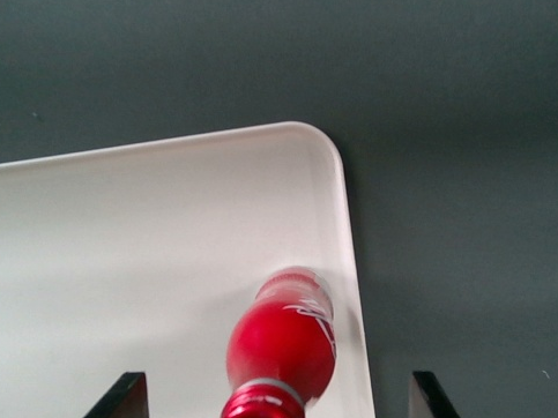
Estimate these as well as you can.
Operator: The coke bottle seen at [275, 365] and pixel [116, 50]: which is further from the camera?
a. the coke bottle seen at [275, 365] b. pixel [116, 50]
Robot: b. pixel [116, 50]
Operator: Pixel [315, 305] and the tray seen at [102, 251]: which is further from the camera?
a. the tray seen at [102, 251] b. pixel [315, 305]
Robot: a. the tray seen at [102, 251]
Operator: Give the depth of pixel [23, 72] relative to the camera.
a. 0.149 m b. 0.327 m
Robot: b. 0.327 m
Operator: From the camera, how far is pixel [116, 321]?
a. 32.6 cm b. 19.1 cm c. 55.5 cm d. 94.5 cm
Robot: a. 32.6 cm
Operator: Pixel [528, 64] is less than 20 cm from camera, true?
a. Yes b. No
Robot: b. No
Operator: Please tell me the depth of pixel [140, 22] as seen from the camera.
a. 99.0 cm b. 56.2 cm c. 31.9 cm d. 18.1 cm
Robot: c. 31.9 cm
